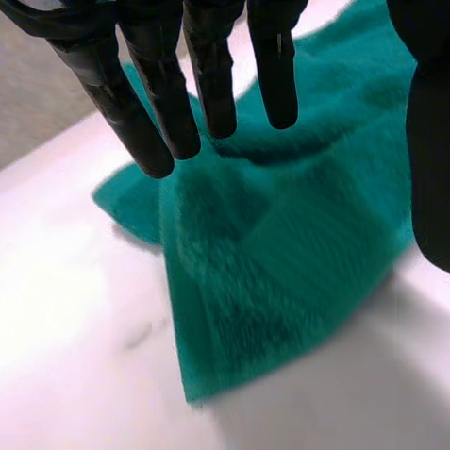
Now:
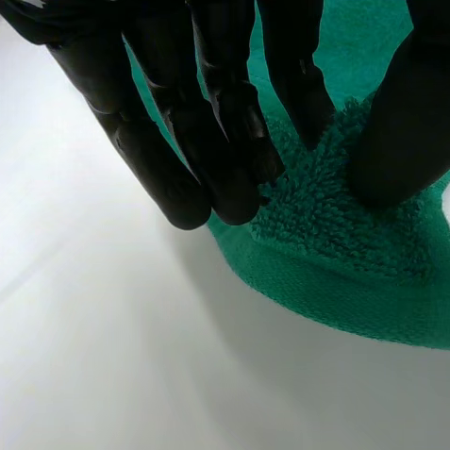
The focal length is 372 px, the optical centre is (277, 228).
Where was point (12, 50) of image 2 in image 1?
[39, 175]
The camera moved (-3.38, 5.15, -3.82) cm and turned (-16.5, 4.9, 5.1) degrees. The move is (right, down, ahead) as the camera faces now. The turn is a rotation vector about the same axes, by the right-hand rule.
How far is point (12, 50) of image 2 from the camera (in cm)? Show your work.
Same point in image 1: (39, 175)
Lens distortion: small
Without the rotation = (39, 175) rotated by (16.5, -4.9, -5.1) degrees = (-41, 77)
Parallax in x = -41 - 12 = -53 px
Pixels from centre = -41 - 277 = -318 px
Depth = (focal length * move right - pixels from centre * move ahead) / parallax = (372 * (-3.38) - (-318) * (-3.82)) / (-53) = (-1257.36 - 1214.76) / (-53) = -2472.12 / (-53) = 46.6 cm
